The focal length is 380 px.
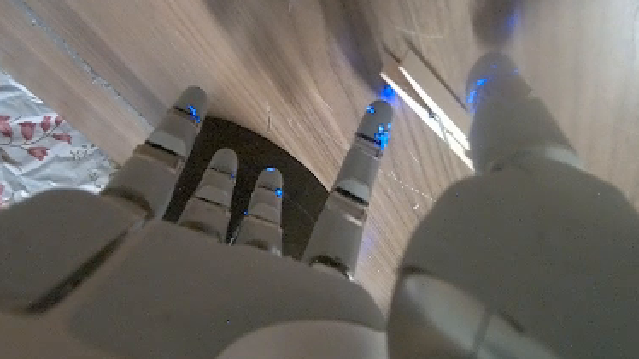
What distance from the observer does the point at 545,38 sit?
0.419ft

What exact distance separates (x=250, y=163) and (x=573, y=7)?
217mm

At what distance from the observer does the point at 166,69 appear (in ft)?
0.91

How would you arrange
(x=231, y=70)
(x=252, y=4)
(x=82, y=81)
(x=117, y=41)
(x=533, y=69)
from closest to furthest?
(x=533, y=69), (x=252, y=4), (x=231, y=70), (x=117, y=41), (x=82, y=81)

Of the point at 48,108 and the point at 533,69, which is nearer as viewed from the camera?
the point at 533,69

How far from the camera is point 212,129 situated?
0.30 m

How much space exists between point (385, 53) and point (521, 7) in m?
0.06

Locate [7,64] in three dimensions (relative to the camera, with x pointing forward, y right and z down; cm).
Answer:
(47.1, -39.0, -13.4)

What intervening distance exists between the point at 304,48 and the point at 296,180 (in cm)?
12.4

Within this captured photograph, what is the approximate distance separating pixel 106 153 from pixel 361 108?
531 millimetres

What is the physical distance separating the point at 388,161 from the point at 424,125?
0.150 ft

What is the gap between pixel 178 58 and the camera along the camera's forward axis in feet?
0.84

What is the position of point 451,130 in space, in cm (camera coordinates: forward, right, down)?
(18.4, 6.4, -2.2)

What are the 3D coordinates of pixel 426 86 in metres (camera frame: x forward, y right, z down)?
(0.166, 0.047, -0.038)

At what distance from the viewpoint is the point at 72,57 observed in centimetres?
34.6

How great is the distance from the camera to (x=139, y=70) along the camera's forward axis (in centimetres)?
30.2

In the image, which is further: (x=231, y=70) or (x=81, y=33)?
(x=81, y=33)

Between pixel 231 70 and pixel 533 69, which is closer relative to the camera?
pixel 533 69

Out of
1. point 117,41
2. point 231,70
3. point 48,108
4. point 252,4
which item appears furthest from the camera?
point 48,108

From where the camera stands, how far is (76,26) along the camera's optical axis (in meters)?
0.29

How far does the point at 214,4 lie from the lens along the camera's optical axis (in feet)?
0.64

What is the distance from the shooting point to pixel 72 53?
33.9 centimetres

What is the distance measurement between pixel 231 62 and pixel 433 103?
124 millimetres
